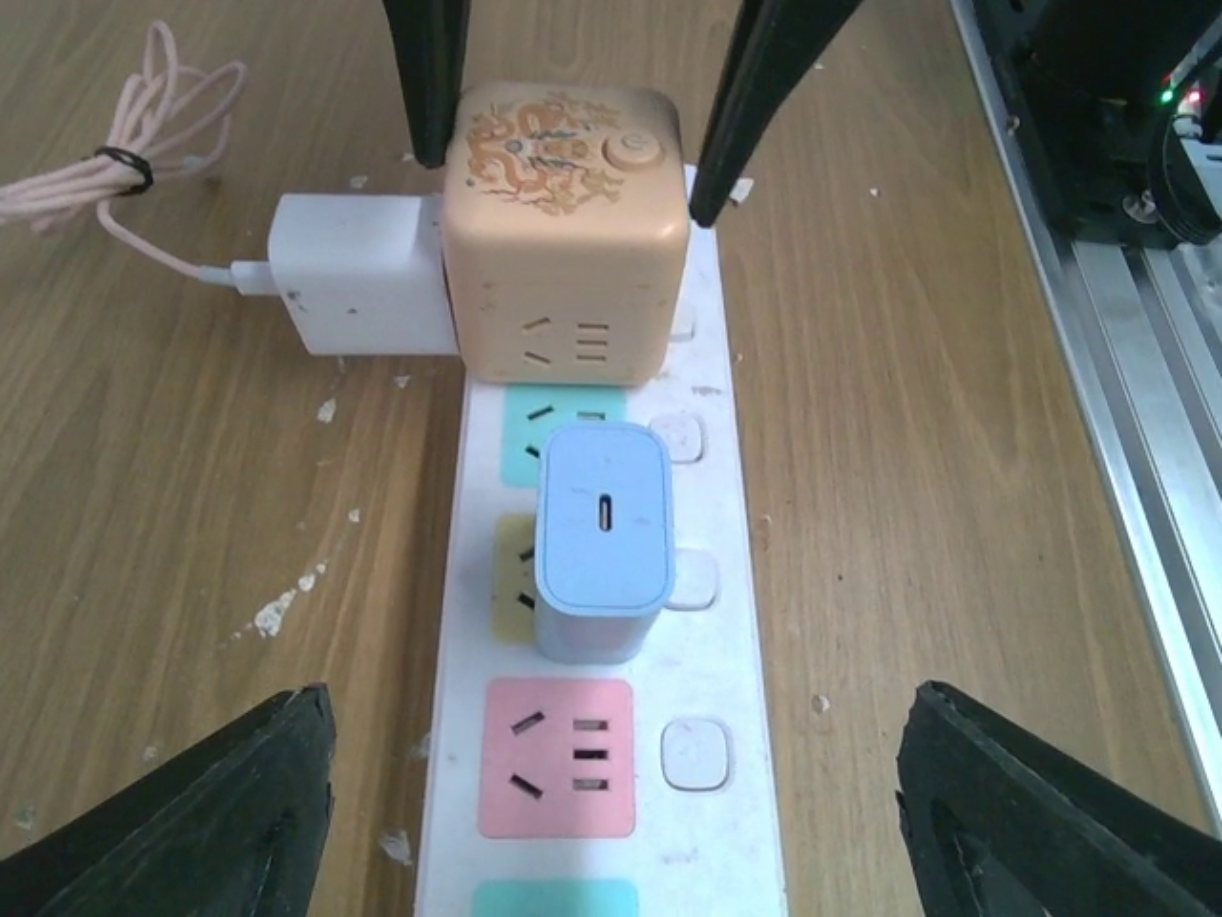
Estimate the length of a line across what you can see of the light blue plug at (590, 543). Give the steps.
Actual size ≈ 2.7 cm
Edge pixels: (535, 543), (673, 543)
Size in pixels = 673 − 535 = 138 px
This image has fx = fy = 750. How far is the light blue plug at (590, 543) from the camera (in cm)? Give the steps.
Depth = focal length × actual size ÷ size in pixels = 750 × 2.7 ÷ 138 = 14.7 cm
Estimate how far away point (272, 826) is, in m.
0.08
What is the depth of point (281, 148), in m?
0.29
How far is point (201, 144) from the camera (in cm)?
29.1
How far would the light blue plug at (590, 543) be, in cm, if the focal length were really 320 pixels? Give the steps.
Depth = focal length × actual size ÷ size in pixels = 320 × 2.7 ÷ 138 = 6.3 cm
